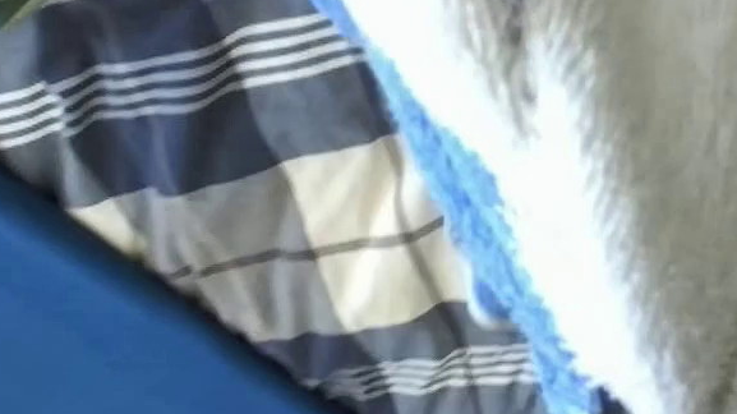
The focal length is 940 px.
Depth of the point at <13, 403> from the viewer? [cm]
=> Somewhere near 96.3 cm.
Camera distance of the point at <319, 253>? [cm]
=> It's about 70.8 cm away.
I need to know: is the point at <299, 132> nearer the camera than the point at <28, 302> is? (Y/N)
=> Y
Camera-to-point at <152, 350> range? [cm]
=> It's 85.7 cm away.
